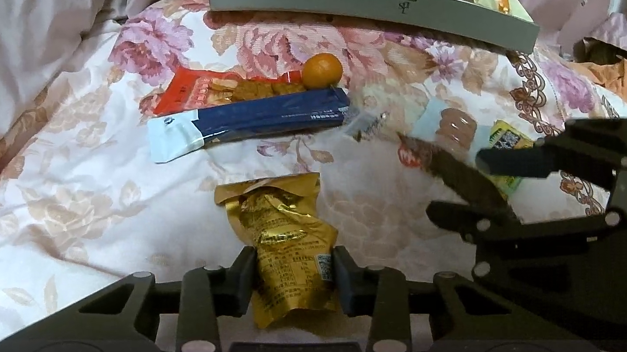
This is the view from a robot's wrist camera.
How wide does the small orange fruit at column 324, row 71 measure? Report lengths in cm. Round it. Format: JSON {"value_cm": 4}
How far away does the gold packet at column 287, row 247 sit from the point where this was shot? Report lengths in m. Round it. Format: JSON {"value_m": 0.15}
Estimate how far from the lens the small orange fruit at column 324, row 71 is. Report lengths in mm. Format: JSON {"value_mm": 271}
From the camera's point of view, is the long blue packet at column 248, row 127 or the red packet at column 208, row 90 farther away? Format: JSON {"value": "red packet"}
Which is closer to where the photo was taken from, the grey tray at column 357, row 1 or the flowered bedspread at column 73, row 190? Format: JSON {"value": "flowered bedspread"}
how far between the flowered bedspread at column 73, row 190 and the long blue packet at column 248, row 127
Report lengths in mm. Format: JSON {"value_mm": 138}
